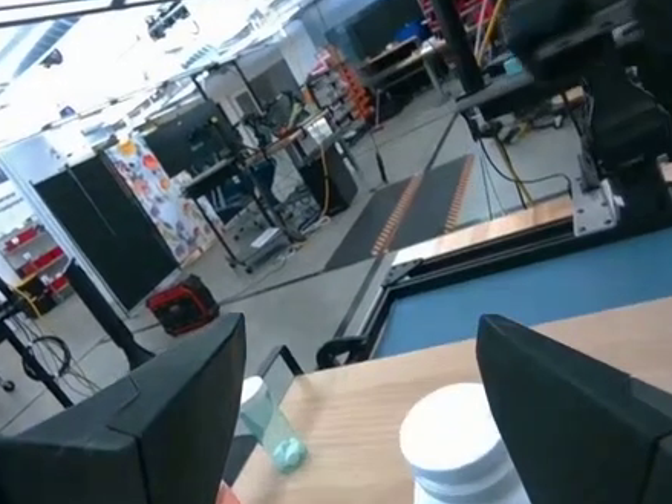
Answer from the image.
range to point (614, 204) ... 65 cm.
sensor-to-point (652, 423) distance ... 6 cm.
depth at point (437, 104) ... 549 cm.
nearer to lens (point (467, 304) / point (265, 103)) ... Point (467, 304).
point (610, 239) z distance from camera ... 63 cm.
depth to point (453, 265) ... 77 cm.
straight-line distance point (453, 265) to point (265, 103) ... 459 cm.
